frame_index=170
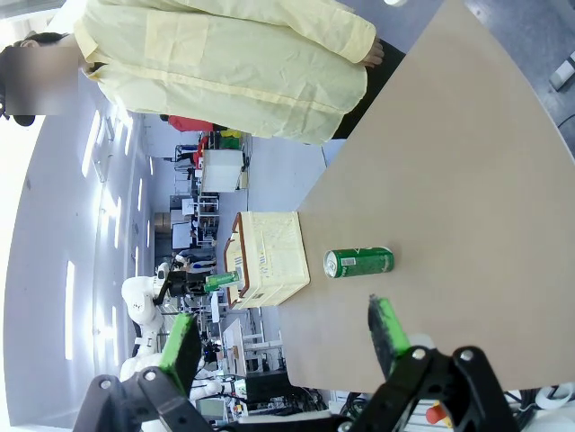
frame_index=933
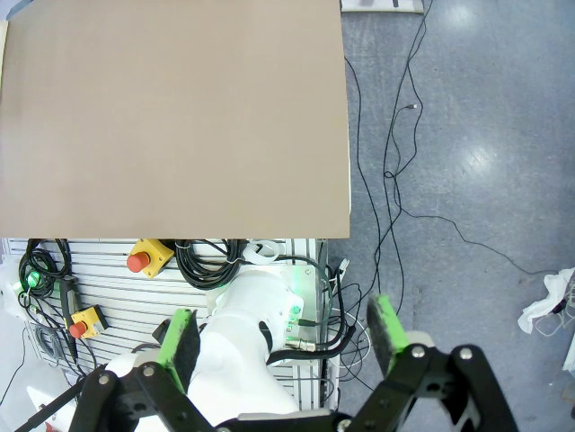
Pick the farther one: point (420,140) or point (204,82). Point (420,140).
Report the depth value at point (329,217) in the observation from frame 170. About 866 millimetres.
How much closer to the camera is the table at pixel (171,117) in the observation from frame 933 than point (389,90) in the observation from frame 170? 113 millimetres.
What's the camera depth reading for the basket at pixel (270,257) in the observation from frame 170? About 991 millimetres.
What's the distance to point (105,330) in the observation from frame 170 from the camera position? About 3787 millimetres.
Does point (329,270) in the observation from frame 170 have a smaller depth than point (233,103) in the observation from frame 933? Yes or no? No.
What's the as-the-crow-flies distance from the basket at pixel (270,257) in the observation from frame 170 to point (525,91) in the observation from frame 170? About 815 millimetres.
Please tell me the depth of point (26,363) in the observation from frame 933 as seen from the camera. About 851 millimetres.
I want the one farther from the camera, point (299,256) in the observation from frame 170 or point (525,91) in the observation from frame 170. Point (299,256) in the observation from frame 170.
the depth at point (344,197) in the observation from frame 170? About 789 millimetres.
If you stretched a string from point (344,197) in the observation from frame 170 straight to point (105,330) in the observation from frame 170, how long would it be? About 4291 millimetres.
